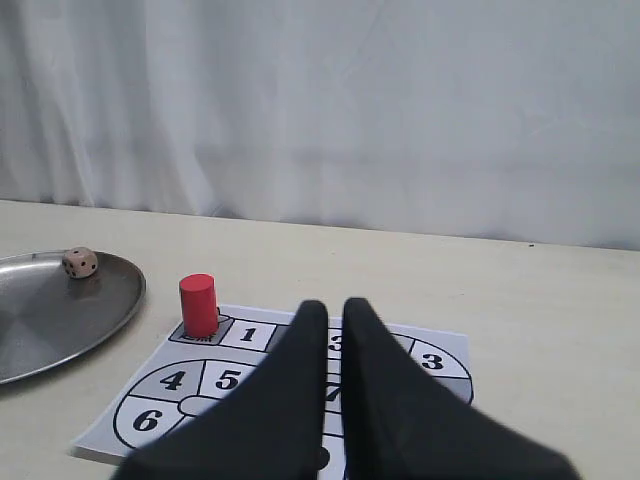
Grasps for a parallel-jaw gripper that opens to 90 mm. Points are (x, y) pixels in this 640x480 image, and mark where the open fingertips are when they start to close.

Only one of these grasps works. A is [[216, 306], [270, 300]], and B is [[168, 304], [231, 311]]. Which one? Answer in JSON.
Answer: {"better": "B", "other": "finger_hits_object"}

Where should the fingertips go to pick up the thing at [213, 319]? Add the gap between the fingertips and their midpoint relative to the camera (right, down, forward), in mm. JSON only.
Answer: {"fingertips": [[170, 312], [227, 304]], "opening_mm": 55, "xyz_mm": [-120, 89, 497]}

